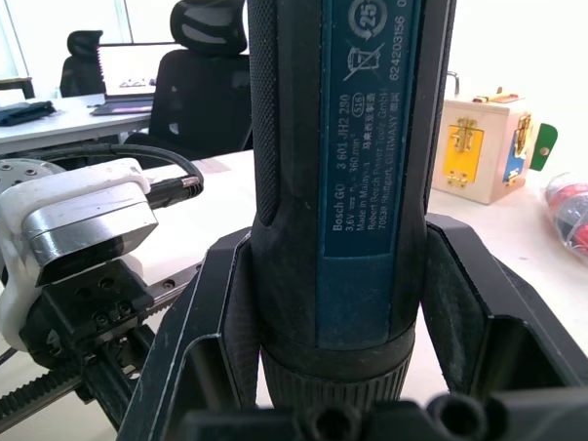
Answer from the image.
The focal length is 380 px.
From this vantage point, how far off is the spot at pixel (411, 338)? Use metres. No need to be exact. 0.09 m.
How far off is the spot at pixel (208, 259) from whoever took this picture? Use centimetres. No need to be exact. 8 cm.
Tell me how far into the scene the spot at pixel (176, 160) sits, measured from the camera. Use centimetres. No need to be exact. 19 cm.
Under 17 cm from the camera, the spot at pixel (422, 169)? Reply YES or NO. YES.
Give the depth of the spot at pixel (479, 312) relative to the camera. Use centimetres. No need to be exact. 6 cm.
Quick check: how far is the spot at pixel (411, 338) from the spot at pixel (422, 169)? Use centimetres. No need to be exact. 4 cm.
